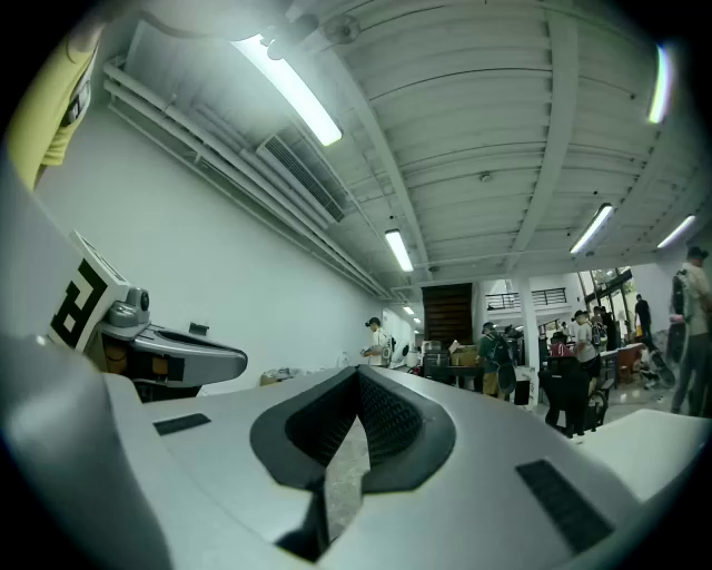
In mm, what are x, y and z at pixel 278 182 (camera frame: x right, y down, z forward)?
(-830, -1075, 1522)

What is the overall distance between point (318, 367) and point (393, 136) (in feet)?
10.21

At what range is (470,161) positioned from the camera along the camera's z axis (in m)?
1.30

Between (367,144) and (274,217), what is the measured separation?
153.6 cm

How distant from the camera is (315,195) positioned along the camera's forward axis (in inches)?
68.87

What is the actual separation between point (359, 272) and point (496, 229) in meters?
2.51

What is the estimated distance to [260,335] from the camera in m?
1.80

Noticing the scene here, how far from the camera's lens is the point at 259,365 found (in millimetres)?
1710

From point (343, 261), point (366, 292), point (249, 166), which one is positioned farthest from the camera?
point (366, 292)

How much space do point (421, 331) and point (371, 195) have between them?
5.52 metres

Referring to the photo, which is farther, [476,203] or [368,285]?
[368,285]

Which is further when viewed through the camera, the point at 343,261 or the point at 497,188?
the point at 343,261

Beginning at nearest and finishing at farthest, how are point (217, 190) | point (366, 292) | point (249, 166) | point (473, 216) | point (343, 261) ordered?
point (249, 166), point (217, 190), point (473, 216), point (343, 261), point (366, 292)

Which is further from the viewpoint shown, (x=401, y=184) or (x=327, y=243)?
(x=327, y=243)

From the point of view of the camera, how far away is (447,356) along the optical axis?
314.0 cm

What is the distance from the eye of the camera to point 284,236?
2.29m

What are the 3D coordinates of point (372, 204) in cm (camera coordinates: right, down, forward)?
(18.6, -104.1, 207.0)

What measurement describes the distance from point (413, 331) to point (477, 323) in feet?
8.84

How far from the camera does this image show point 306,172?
1.53 m

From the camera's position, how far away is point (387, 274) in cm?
409.0

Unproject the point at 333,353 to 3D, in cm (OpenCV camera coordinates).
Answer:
(-44.3, 124.5, 290.2)

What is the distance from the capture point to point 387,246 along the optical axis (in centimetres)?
280.8

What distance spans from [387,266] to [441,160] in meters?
2.48
